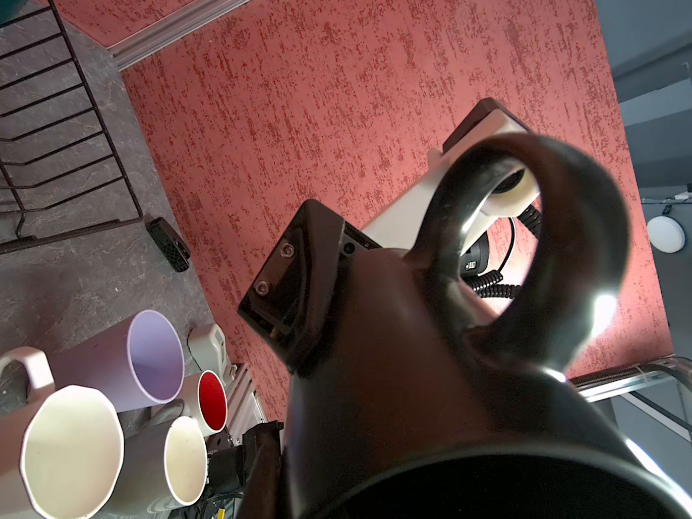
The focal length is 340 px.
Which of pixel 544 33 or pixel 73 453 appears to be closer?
pixel 73 453

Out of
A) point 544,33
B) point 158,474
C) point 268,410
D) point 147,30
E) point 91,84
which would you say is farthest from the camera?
point 268,410

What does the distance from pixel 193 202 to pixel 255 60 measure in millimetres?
325

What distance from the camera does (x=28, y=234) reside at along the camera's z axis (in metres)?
0.332

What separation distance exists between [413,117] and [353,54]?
0.180 metres

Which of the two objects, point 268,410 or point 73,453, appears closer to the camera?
point 73,453

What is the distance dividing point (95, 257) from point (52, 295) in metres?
0.097

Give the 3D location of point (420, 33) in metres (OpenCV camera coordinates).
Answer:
(0.147, -0.436, 0.750)

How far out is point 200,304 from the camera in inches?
27.40

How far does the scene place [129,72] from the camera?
0.715 metres

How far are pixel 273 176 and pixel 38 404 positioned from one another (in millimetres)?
635

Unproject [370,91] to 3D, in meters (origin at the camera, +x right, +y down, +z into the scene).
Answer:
(0.046, -0.337, 0.759)

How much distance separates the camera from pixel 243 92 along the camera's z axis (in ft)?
2.426

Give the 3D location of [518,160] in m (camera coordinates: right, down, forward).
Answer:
(0.036, -0.020, 0.082)

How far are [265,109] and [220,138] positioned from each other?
120 mm

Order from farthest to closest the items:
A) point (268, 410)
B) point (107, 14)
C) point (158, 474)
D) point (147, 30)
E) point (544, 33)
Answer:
point (268, 410), point (544, 33), point (147, 30), point (107, 14), point (158, 474)

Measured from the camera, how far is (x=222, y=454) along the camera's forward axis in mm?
515

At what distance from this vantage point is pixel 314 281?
12.5cm

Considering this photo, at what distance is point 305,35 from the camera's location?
0.733 meters

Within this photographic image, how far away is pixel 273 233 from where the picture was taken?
0.786 m

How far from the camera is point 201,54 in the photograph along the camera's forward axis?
0.722 metres

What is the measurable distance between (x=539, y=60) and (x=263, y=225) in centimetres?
65.3

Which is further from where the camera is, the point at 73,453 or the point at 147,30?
the point at 147,30
